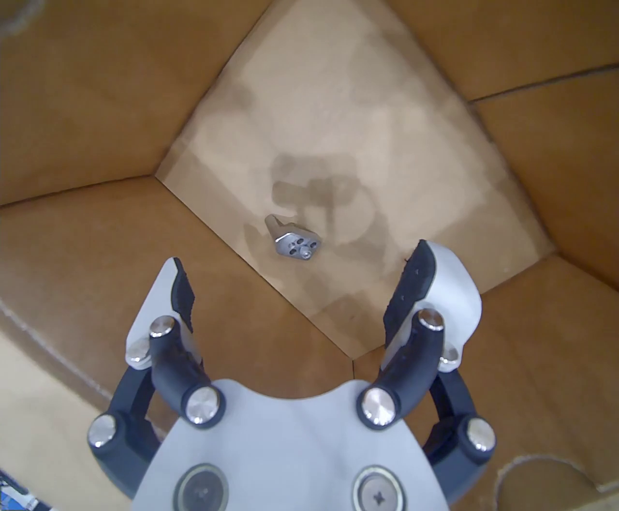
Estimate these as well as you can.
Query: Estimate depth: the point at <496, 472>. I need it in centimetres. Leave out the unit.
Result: 11.2
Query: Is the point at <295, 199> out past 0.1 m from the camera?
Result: Yes.
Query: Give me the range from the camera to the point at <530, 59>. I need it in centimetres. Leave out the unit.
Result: 8.5
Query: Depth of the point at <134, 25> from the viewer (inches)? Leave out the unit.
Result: 3.7
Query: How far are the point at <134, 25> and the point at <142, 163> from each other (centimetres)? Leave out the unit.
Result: 11.4
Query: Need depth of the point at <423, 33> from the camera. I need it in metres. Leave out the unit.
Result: 0.133
